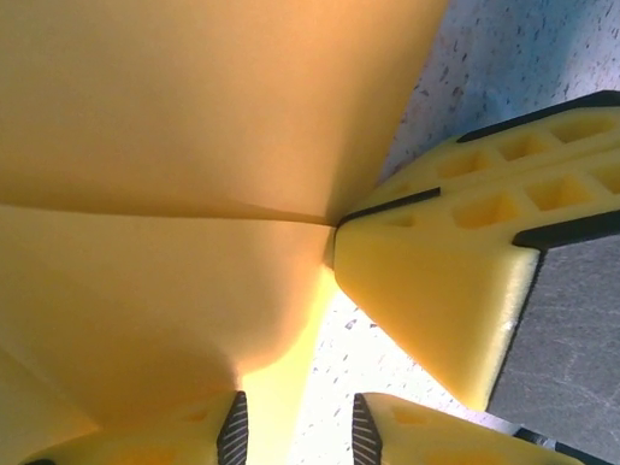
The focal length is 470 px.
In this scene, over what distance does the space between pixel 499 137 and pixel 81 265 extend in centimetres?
8.7

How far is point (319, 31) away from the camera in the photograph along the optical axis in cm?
7.6

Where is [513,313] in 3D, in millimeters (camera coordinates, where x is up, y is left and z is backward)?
(-13, -32, -74)

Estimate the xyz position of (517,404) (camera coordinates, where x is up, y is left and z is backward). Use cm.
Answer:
(-3.1, -3.7, -8.4)

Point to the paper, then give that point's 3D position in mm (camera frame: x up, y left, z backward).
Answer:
(148, 109), at (16, 22, -62)

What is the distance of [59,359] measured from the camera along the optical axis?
2.63 inches

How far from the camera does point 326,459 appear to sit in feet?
0.495

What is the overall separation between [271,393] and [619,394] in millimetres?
70

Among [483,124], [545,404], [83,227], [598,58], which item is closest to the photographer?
[83,227]

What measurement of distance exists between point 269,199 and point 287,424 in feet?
0.228

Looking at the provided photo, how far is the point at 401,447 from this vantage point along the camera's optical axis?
2.66 inches

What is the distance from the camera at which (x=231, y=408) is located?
78 mm

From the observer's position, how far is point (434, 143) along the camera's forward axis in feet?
0.381

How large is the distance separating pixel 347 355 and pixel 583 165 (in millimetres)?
76

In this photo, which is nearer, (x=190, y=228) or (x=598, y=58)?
(x=190, y=228)

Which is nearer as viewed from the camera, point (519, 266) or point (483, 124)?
point (519, 266)

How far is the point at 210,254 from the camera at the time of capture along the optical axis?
7.8cm

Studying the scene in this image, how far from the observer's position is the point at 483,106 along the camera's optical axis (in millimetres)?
126
